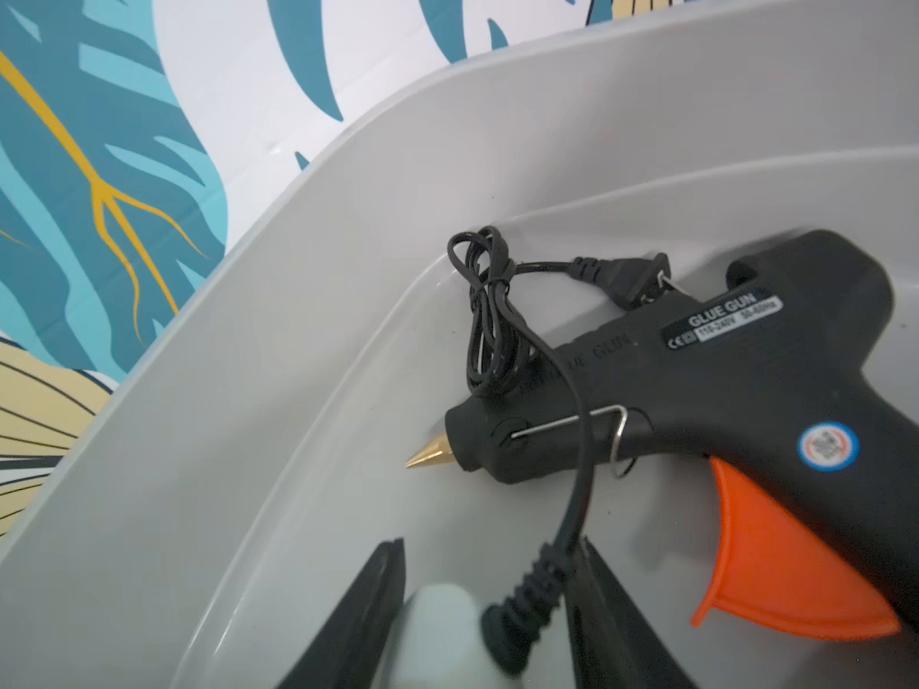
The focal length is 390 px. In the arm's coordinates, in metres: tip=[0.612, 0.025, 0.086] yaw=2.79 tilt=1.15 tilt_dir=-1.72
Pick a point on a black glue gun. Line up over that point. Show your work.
Black glue gun: at (745, 380)
Going straight down, the gripper lands at: (549, 587)
Offset right in the picture: about 0.072 m
Offset up in the picture: about 0.041 m
Picture right, in the arm's axes = (cos(yaw), sin(yaw)) = (cos(2.79), sin(2.79)) = (-0.939, 0.344)
Picture up, in the arm's axes = (-sin(yaw), cos(yaw)) = (-0.344, -0.939)
Move = offset right * picture right + offset up * picture up = 0.072 * (-0.939, 0.344) + 0.041 * (-0.344, -0.939) = (-0.082, -0.014) m
Goal = tip + move = (0.612, 0.025) + (-0.082, -0.014) = (0.530, 0.011) m
Length of the move = sqrt((-0.082)^2 + (-0.014)^2) = 0.083 m
Lined up already (within 0.02 m)? 0.083 >= 0.02, so no
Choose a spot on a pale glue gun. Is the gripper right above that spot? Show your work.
Pale glue gun: at (437, 622)
Going straight down, the gripper lands at: (549, 587)
Offset right in the picture: about -0.001 m
Offset up in the picture: about -0.013 m
Picture right, in the arm's axes = (cos(yaw), sin(yaw)) = (cos(2.79), sin(2.79)) = (-0.939, 0.344)
Picture up, in the arm's axes = (-sin(yaw), cos(yaw)) = (-0.344, -0.939)
Move = offset right * picture right + offset up * picture up = -0.001 * (-0.939, 0.344) + (-0.013) * (-0.344, -0.939) = (0.005, 0.012) m
Goal = tip + move = (0.612, 0.025) + (0.005, 0.012) = (0.617, 0.037) m
Length of the move = sqrt(0.005^2 + 0.012^2) = 0.013 m
Lined up (within 0.02 m)? 0.013 < 0.02, so yes
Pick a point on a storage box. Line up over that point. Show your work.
Storage box: at (237, 358)
Going straight down, the gripper lands at: (549, 587)
Offset right in the picture: about -0.111 m
Offset up in the picture: about 0.077 m
Picture right, in the arm's axes = (cos(yaw), sin(yaw)) = (cos(2.79), sin(2.79)) = (-0.939, 0.344)
Picture up, in the arm's axes = (-sin(yaw), cos(yaw)) = (-0.344, -0.939)
Move = offset right * picture right + offset up * picture up = -0.111 * (-0.939, 0.344) + 0.077 * (-0.344, -0.939) = (0.078, -0.110) m
Goal = tip + move = (0.612, 0.025) + (0.078, -0.110) = (0.690, -0.085) m
Length of the move = sqrt(0.078^2 + (-0.110)^2) = 0.135 m
Lined up already (within 0.02 m)? 0.135 >= 0.02, so no
